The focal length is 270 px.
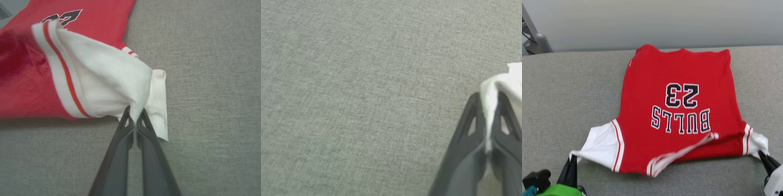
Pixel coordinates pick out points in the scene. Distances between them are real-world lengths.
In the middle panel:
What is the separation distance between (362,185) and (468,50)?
0.12 metres

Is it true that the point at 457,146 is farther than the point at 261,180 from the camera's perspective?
No

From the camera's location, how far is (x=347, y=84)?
18.8cm

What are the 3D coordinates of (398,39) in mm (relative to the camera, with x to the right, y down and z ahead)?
(6, -45, 214)

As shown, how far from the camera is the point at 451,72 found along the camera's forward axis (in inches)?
7.66

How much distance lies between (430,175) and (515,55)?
125 mm

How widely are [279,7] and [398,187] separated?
0.17m

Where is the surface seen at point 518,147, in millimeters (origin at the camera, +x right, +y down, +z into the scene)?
(34, 14, 69)

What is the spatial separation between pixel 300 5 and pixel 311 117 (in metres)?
0.11

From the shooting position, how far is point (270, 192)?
0.494 feet

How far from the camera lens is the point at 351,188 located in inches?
5.91

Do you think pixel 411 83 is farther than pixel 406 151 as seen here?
Yes

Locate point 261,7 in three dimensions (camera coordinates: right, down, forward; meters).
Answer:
(-0.094, -0.068, 0.233)

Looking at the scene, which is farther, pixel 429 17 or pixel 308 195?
pixel 429 17

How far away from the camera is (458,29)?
226 millimetres

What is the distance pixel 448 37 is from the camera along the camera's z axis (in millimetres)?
219

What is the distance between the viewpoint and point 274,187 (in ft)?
0.50

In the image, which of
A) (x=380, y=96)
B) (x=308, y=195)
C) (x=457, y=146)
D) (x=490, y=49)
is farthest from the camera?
(x=490, y=49)

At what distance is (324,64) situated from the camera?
0.20 meters

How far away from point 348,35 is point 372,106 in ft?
0.22

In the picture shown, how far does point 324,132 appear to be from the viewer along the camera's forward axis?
0.17m

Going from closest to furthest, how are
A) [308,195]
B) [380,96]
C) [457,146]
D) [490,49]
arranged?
[457,146] < [308,195] < [380,96] < [490,49]

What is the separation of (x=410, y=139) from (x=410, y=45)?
0.261 feet
